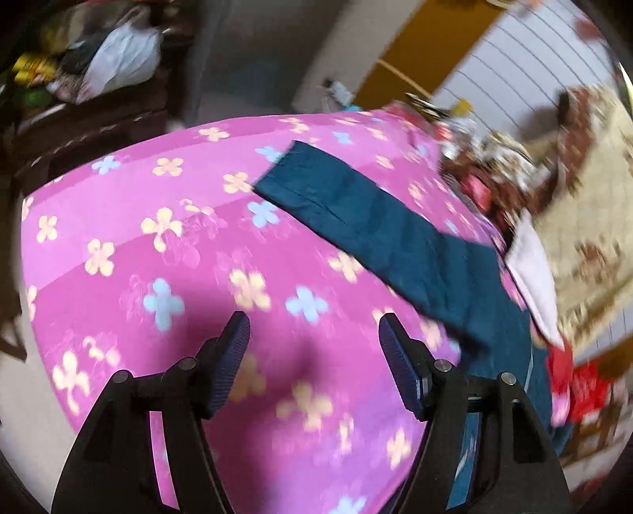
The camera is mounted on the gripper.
Query: depth check: the point at 444,246 beyond the point at 228,135? (Y/N)
Result: Y.
Query: ok so the point at 515,224 and the point at 345,271, which one is further away from the camera in this shot
Result: point at 515,224
Query: What depth would a depth sensor at the camera report for the point at 484,210 in m? Just the number.
Result: 0.666
Query: Estimate the distance that separates the point at 345,271 and the point at 434,292. (Unit: m) Just the number.
Result: 0.135
Query: Answer this for the image: the point at 237,305 closer to the camera than the point at 434,292? (Y/N)
Result: Y.
Query: need distance the point at 484,210 to the point at 228,135
(Unit: m) Just the number.
Result: 0.787
Query: If you stretched a string from the point at 444,246 straight to the point at 515,224, how long would it be in m? Just the number.
Result: 0.613
